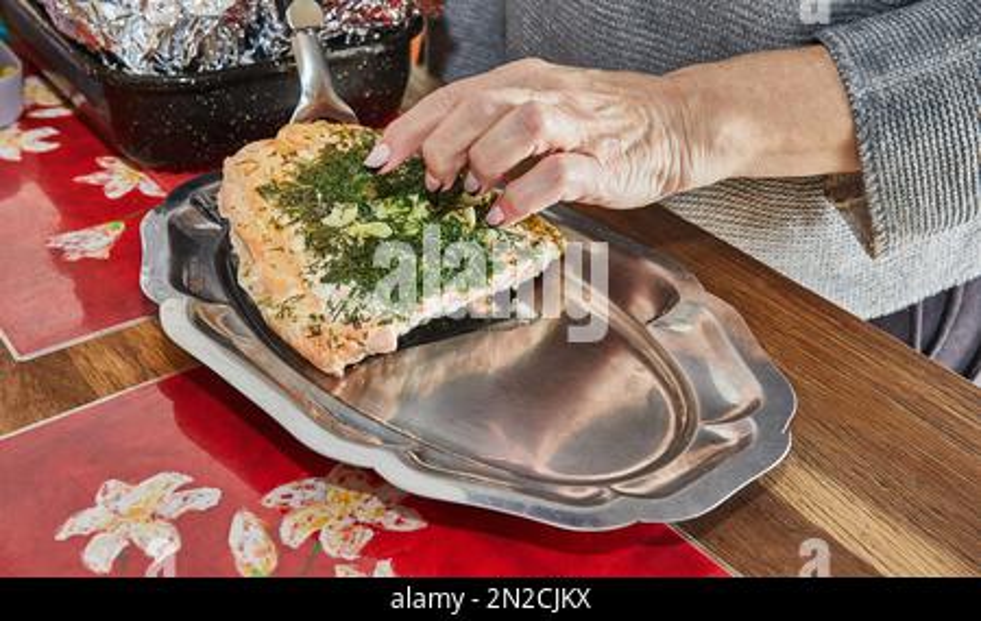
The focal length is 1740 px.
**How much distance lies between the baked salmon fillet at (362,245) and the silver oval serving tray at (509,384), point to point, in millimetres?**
120mm

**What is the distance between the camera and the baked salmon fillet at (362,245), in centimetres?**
100.3cm

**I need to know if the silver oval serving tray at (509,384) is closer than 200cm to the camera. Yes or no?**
yes

